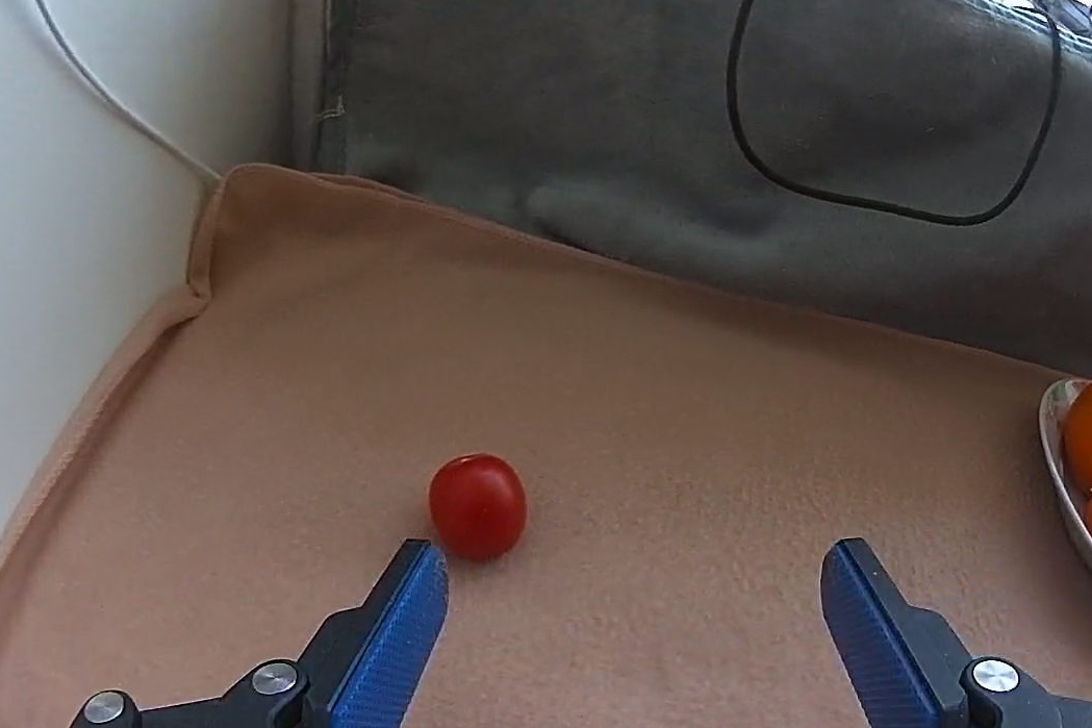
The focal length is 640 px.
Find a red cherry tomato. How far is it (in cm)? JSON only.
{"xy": [477, 498], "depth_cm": 18.3}
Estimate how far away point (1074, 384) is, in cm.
31.4
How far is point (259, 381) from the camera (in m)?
0.22
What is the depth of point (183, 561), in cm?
15.9
